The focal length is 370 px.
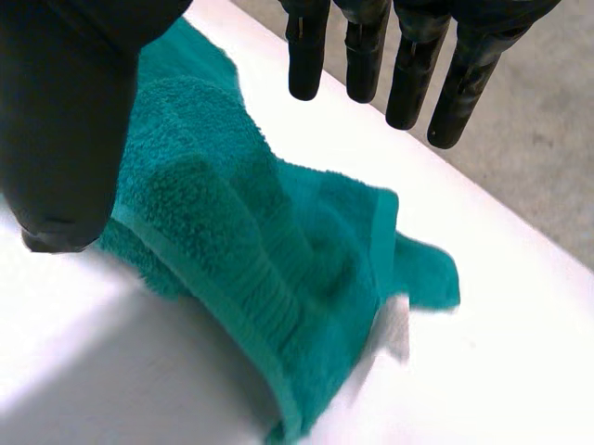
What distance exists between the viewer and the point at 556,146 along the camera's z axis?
1.754 ft

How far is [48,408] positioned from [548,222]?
0.670 m

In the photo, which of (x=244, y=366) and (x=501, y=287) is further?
(x=501, y=287)

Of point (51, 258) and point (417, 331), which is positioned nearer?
point (51, 258)

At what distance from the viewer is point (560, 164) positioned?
0.541 metres

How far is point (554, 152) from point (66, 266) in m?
0.628

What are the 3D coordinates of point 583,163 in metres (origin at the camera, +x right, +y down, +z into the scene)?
(0.422, -0.082, 0.527)

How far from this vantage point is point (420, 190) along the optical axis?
458 mm

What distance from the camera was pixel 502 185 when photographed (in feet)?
1.932

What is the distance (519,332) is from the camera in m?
0.330

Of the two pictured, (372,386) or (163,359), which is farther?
(372,386)

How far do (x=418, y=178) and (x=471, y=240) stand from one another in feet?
0.357

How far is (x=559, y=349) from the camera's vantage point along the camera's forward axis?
0.342m

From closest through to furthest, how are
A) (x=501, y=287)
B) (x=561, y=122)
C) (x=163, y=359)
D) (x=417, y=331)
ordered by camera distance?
(x=163, y=359) → (x=417, y=331) → (x=501, y=287) → (x=561, y=122)

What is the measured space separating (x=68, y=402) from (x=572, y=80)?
0.645 m

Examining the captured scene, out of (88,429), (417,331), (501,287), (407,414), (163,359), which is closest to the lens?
(88,429)

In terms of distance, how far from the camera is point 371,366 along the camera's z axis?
22.3 centimetres

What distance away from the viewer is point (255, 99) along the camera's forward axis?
0.410m

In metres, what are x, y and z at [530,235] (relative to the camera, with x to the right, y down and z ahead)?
(0.357, 0.025, 0.547)

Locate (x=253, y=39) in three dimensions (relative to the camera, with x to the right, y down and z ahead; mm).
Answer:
(-63, -283, 572)

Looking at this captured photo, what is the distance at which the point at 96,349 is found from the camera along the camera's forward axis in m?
0.160

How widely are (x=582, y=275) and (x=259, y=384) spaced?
1.861ft

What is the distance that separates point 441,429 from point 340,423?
0.233ft
